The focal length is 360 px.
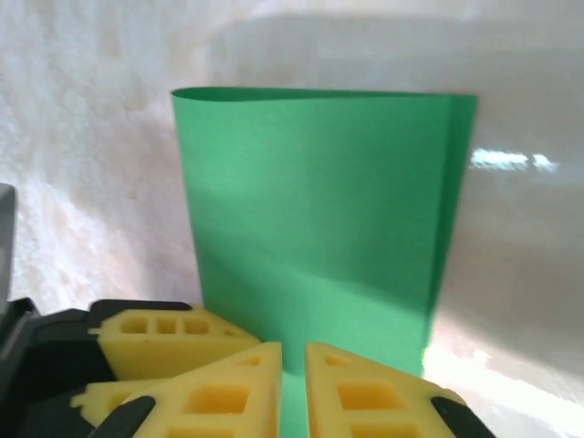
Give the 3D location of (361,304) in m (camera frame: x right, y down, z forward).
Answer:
(0.022, 0.025, 0.112)

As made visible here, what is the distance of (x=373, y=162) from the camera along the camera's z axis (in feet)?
0.321

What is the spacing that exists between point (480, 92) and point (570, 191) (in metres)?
0.029

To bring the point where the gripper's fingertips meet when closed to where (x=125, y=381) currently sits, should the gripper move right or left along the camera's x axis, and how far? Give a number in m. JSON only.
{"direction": "left", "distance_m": 0.057}

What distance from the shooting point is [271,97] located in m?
0.114

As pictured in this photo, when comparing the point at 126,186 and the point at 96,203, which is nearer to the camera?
the point at 126,186

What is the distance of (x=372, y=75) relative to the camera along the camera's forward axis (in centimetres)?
9.5

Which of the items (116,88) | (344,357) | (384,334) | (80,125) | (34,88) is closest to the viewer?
(344,357)

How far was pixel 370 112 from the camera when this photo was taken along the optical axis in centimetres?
9.4

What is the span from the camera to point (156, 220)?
6.92 inches

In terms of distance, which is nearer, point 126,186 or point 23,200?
point 126,186

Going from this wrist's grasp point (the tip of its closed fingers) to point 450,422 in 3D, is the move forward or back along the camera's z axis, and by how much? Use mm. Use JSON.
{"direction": "back", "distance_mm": 38}

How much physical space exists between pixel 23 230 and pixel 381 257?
332 mm

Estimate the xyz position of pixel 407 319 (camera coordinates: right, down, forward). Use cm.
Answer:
(3.4, 2.9, 10.6)

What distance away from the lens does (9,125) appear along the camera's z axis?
0.887 ft

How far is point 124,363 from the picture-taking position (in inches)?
4.93

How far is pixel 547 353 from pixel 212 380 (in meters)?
0.079

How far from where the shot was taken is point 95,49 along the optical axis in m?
0.173

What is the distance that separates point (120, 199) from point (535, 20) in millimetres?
188

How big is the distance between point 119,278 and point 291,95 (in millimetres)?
166

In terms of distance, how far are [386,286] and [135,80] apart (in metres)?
0.138

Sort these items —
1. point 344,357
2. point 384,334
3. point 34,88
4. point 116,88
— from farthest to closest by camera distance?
point 34,88, point 116,88, point 384,334, point 344,357

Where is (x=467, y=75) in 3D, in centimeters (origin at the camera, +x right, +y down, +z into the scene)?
(4.1, -3.4, 8.2)

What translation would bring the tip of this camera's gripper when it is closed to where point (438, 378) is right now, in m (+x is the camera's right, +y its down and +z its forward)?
(0.042, 0.011, 0.012)

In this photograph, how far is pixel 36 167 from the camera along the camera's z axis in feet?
0.845

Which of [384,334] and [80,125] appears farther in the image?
[80,125]

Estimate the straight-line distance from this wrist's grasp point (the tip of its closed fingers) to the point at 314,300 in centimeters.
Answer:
2.9
